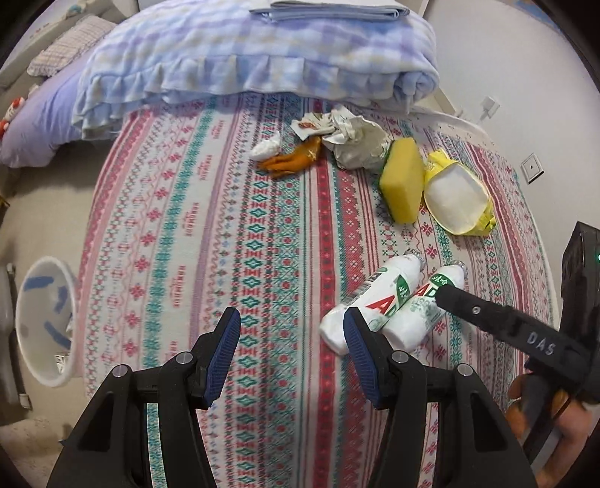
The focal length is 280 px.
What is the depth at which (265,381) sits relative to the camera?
0.172 m

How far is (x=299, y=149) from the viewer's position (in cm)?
25.3

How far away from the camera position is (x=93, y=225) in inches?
8.09

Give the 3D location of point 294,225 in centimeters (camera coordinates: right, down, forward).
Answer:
(-0.5, -1.8, 23.4)

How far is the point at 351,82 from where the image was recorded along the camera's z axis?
0.270m

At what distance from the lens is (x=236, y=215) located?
231mm

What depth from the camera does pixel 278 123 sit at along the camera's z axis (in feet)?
0.972

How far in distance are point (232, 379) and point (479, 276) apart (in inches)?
11.67

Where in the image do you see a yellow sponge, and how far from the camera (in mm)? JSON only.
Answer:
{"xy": [401, 183], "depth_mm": 208}

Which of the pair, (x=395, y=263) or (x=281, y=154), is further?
(x=281, y=154)

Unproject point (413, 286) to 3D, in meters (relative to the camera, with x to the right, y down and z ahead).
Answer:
(0.099, 0.036, 0.187)

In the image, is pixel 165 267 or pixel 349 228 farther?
pixel 349 228

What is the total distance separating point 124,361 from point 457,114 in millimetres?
1504

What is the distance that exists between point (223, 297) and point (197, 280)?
0.097ft

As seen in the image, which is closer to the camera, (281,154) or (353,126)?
(353,126)

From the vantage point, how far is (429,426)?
158 mm

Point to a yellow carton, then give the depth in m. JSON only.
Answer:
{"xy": [455, 195], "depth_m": 0.229}

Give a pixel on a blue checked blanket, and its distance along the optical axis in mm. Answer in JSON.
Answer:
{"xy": [262, 56], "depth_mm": 230}

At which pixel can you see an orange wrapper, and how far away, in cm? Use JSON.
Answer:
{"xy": [291, 159], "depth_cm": 25.1}

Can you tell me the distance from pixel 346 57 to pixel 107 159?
366 mm

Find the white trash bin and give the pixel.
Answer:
(44,320)

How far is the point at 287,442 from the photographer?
0.149 m
